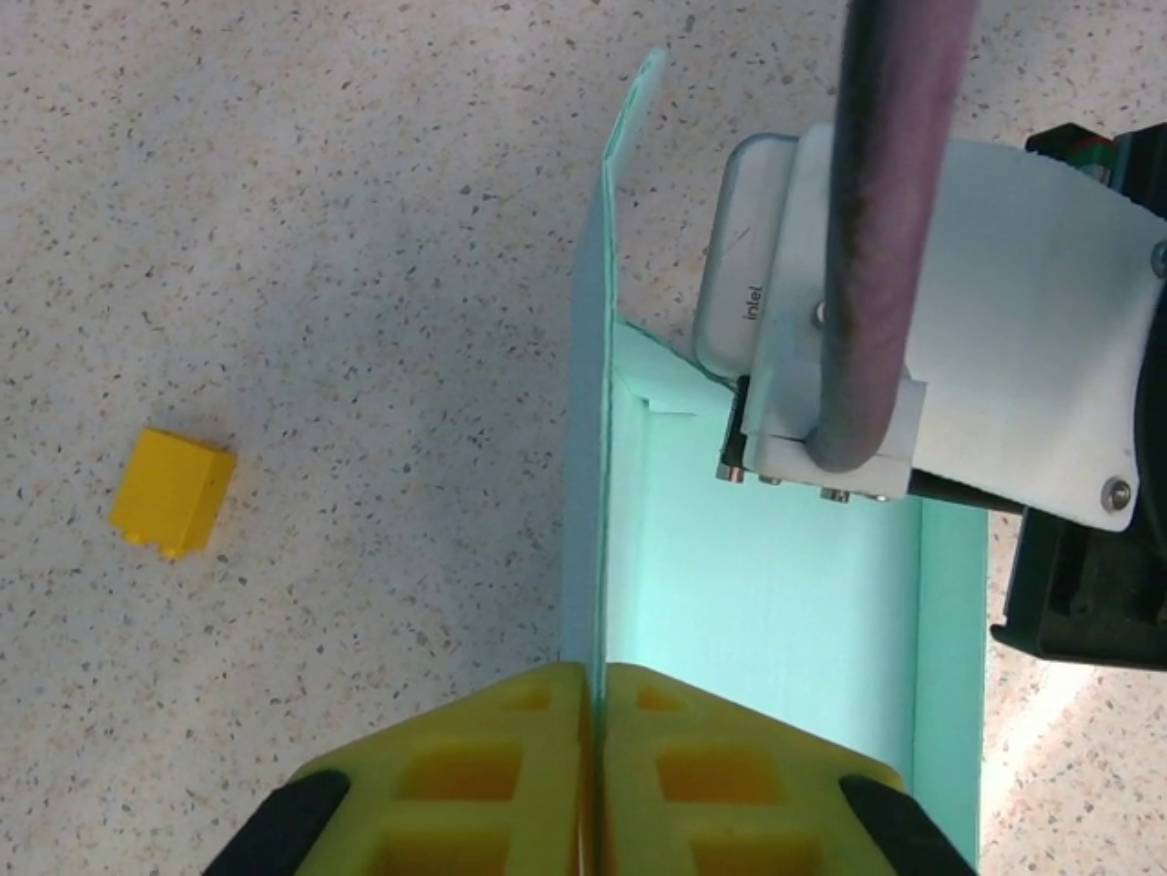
Q1. What's the distance from my viewpoint to the small yellow-orange block at x=172, y=491? Give it in inches.
A1. 10.2 inches

Q2. Now find how far the speckled tabletop at x=329, y=238 is from the small yellow-orange block at x=172, y=491. Give it in inches.
A2. 4.5 inches

Q3. Ignore everything else; how wide is the small yellow-orange block at x=172, y=491? Give it in inches.
A3. 1.4 inches

